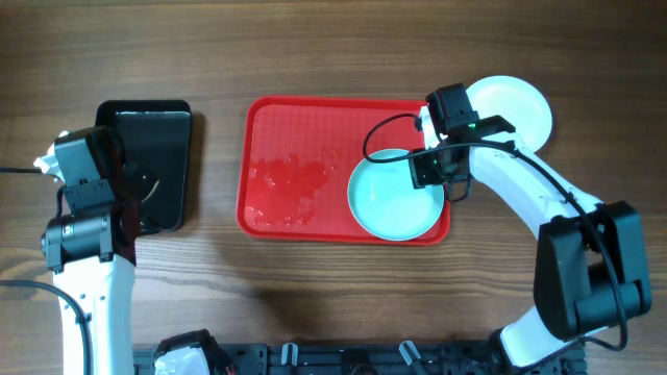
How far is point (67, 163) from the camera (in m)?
0.506
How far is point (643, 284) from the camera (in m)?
0.457
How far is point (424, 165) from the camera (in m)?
0.805
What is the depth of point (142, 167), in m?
0.648
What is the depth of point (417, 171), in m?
0.802
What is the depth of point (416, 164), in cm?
80.4
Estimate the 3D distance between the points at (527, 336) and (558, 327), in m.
0.143
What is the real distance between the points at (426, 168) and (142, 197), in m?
0.449
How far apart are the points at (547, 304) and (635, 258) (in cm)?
9.2
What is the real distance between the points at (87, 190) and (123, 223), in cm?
6.9
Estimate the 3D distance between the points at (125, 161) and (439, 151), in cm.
46.7
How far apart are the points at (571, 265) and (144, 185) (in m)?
0.533
